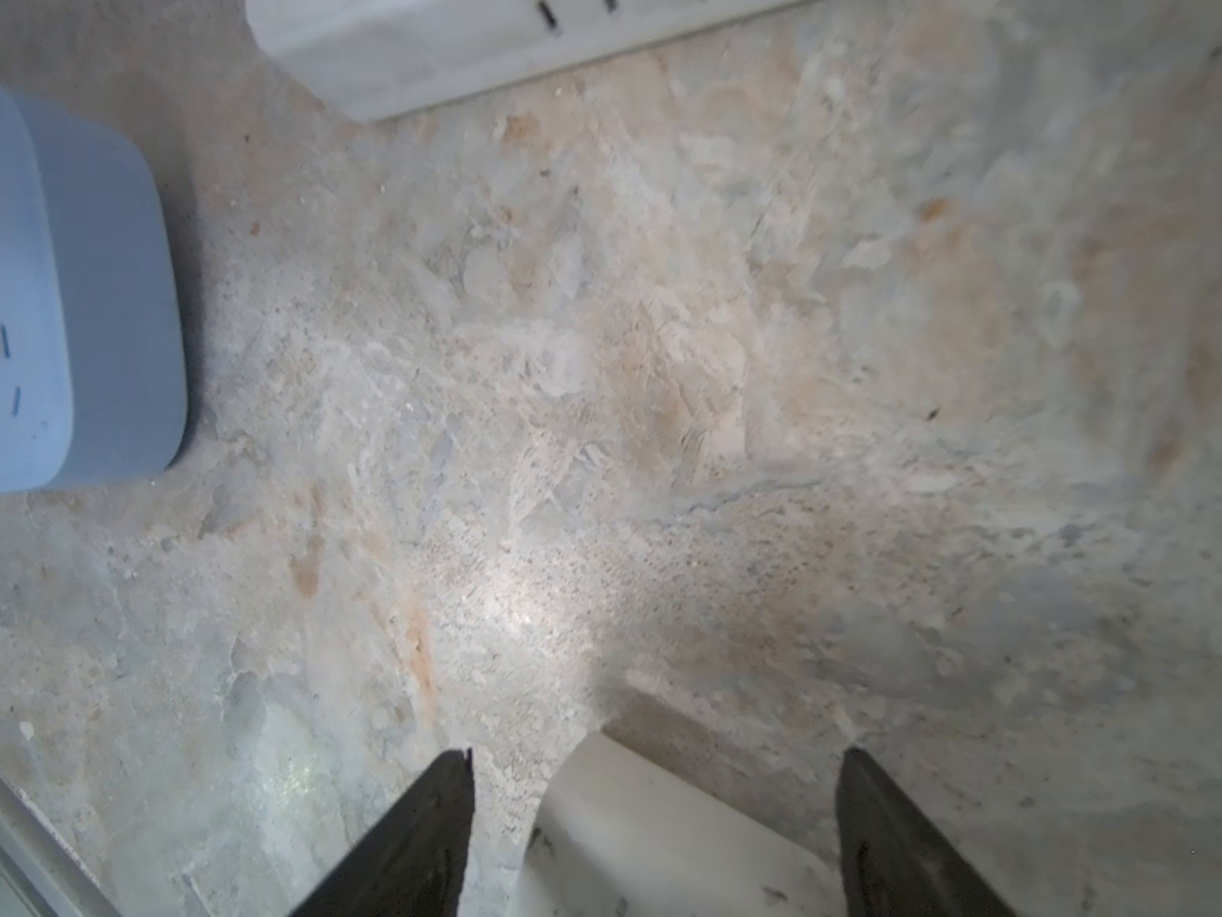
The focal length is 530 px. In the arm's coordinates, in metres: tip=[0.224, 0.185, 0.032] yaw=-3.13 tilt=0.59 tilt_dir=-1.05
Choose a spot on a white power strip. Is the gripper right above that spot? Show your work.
White power strip: pixel (392, 41)
Where the gripper would land: (683, 720)
Error right in the picture ≈ -0.055 m
Error up in the picture ≈ 0.138 m
Picture right, in the arm's axes = (cos(yaw), sin(yaw)) = (cos(-3.13), sin(-3.13)) = (-1.000, -0.012)
Picture up, in the arm's axes = (-sin(yaw), cos(yaw)) = (0.012, -1.000)
Move = error right × picture right + error up × picture up = -0.055 × (-1.000, -0.012) + 0.138 × (0.012, -1.000) = (0.057, -0.137) m
Goal = tip + move = (0.224, 0.185) + (0.057, -0.137) = (0.281, 0.048) m
Length of the move = √(0.057² + (-0.137)²) = 0.148 m
Lined up (within 0.02 m)? 0.148 ≥ 0.02, so no
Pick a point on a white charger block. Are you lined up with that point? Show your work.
White charger block: pixel (45, 300)
Where the gripper would land: (683, 720)
Error right in the picture ≈ -0.158 m
Error up in the picture ≈ 0.094 m
Picture right, in the arm's axes = (cos(yaw), sin(yaw)) = (cos(-3.13), sin(-3.13)) = (-1.000, -0.012)
Picture up, in the arm's axes = (-sin(yaw), cos(yaw)) = (0.012, -1.000)
Move = error right × picture right + error up × picture up = -0.158 × (-1.000, -0.012) + 0.094 × (0.012, -1.000) = (0.159, -0.092) m
Goal = tip + move = (0.224, 0.185) + (0.159, -0.092) = (0.383, 0.093) m
Length of the move = √(0.159² + (-0.092)²) = 0.184 m
Lined up (within 0.02 m)? 0.184 ≥ 0.02, so no
